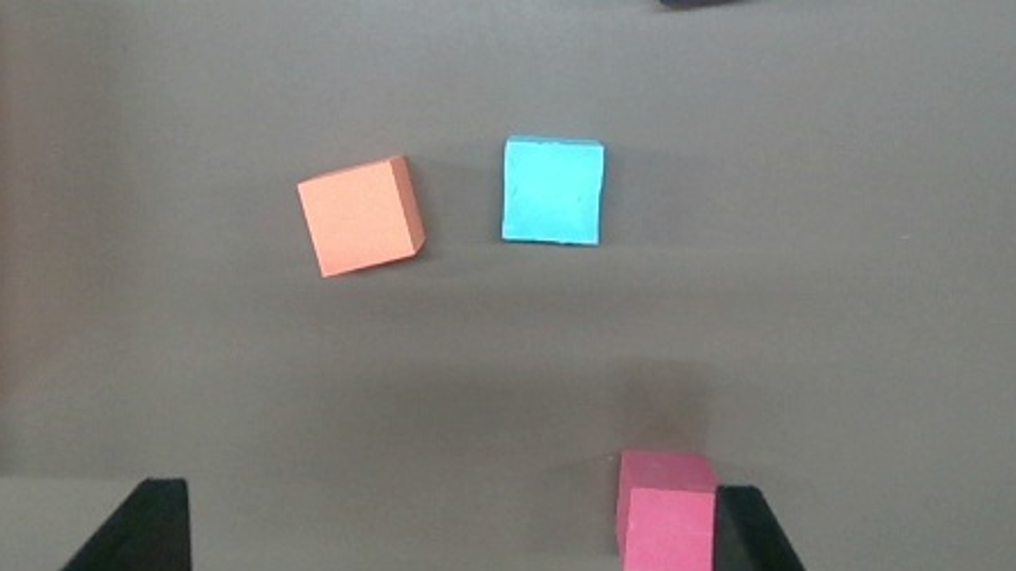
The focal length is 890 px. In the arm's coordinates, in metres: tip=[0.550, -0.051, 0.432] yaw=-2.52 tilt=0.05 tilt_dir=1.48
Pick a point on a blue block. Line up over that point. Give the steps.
Blue block: pixel (553, 175)
Going straight down, the gripper lands at: (514, 193)
Error right in the picture: about 0.024 m
Error up in the picture: about 0.011 m
Picture right, in the arm's axes = (cos(yaw), sin(yaw)) = (cos(-2.52), sin(-2.52)) = (-0.813, -0.582)
Picture up, in the arm's axes = (-sin(yaw), cos(yaw)) = (0.582, -0.813)
Move = error right * picture right + error up * picture up = 0.024 * (-0.813, -0.582) + 0.011 * (0.582, -0.813) = (-0.013, -0.023) m
Target = tip + move = (0.550, -0.051) + (-0.013, -0.023) = (0.537, -0.074) m
Length of the move = sqrt((-0.013)^2 + (-0.023)^2) = 0.026 m
Lined up before moving (within 0.02 m)? 0.026 >= 0.02, so no
